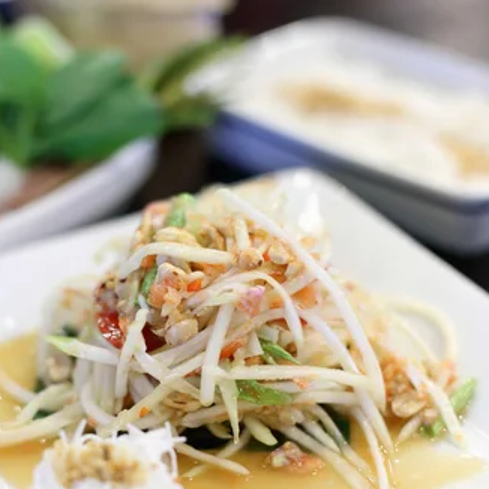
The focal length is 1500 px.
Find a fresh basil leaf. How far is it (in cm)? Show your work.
Pixel: (104, 128)
Endpoints: (35, 158), (156, 104)
Size in the image = √((156 − 35)² + (158 − 104)²) = 133 px
Real size ≈ 7.0 cm
Depth = focal length × real size ÷ size in the image = 1500 × 7.0 ÷ 133 = 78.9 cm
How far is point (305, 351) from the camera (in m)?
0.597
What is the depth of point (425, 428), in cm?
59.0
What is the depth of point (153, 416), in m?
0.587
